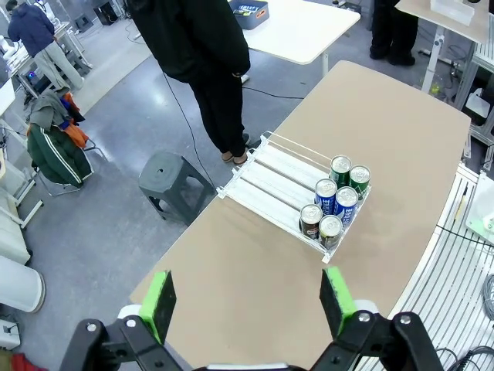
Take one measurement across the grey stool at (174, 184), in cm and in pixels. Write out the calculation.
Actual size: about 27.1 cm
Endpoints: (163, 200), (190, 164)
Apparent size = sqrt((190 - 163)^2 + (200 - 164)^2) = 45 px
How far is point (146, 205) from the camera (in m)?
1.992
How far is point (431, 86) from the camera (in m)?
1.967
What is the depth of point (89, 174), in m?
2.228
